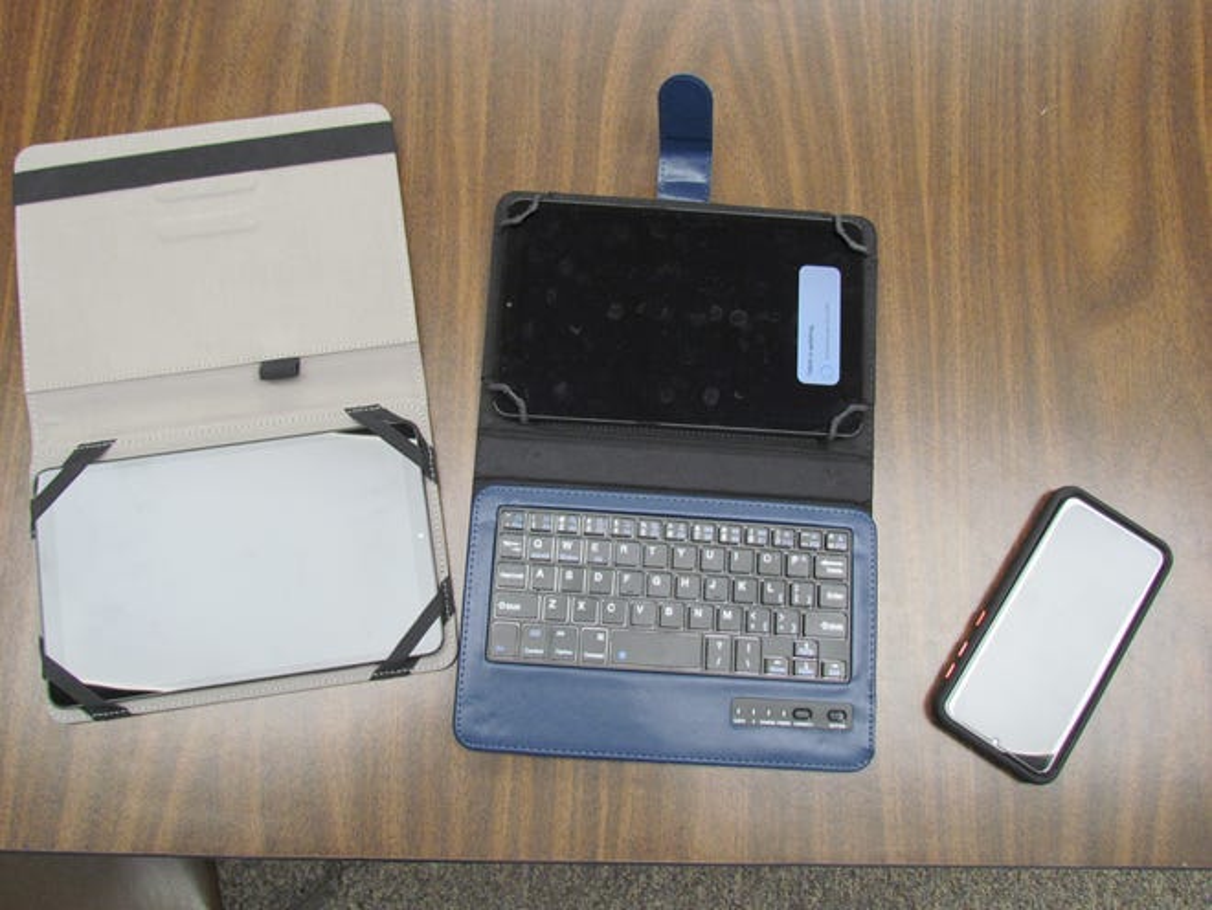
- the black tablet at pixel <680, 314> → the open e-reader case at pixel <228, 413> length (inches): 10.1
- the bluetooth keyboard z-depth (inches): 26.0
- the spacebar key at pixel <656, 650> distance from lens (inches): 25.7
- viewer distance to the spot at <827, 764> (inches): 25.4
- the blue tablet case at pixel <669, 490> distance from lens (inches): 26.5
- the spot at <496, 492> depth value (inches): 26.3
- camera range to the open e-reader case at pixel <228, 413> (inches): 26.6
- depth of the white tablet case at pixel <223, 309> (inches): 26.7
